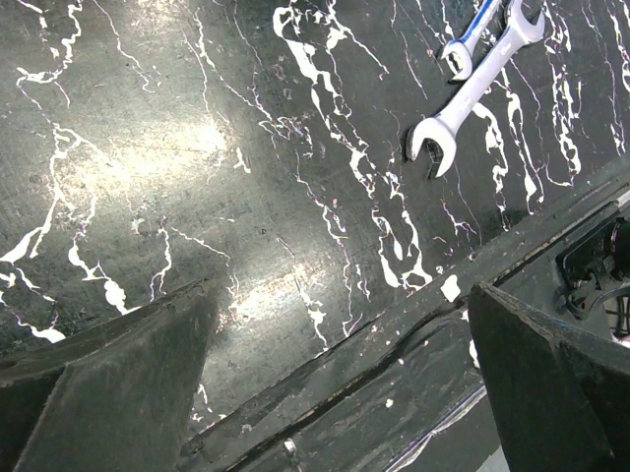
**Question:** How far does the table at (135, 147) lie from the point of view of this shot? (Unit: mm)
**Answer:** 235

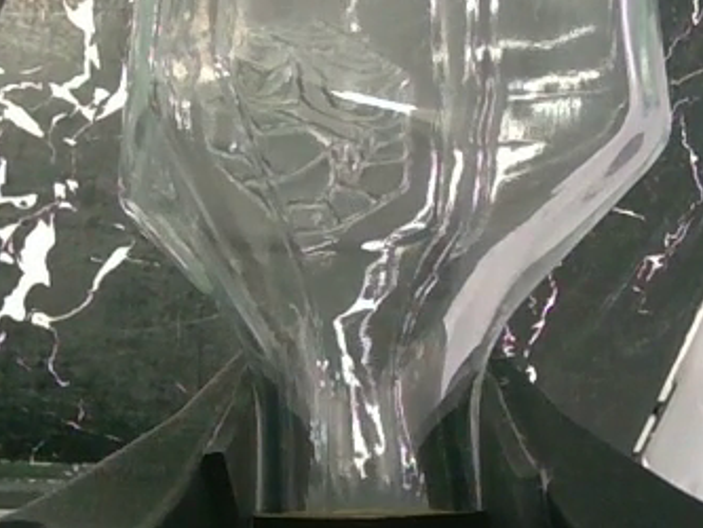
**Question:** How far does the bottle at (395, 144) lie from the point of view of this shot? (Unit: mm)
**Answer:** 109

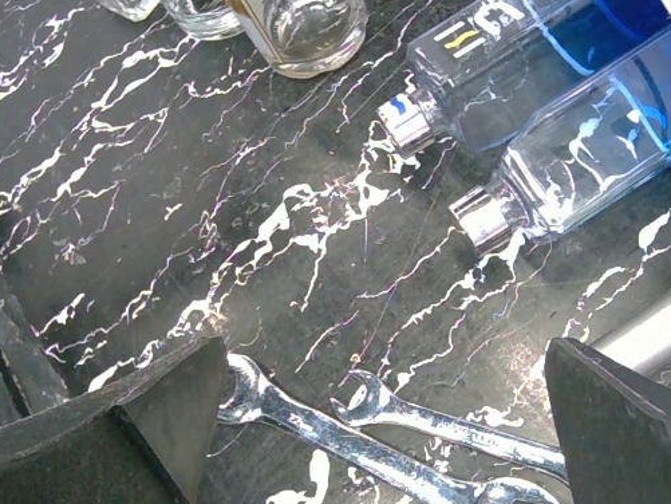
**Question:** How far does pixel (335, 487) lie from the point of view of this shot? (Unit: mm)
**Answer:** 326

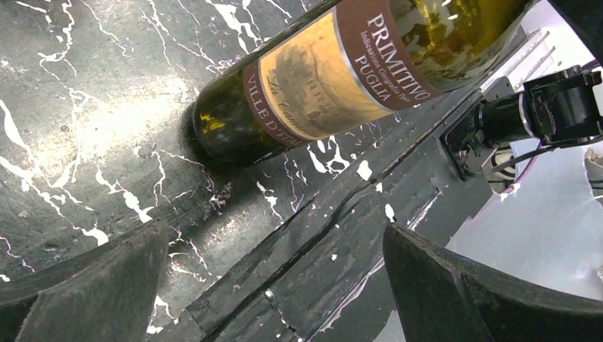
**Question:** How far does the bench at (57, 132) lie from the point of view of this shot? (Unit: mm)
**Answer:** 239

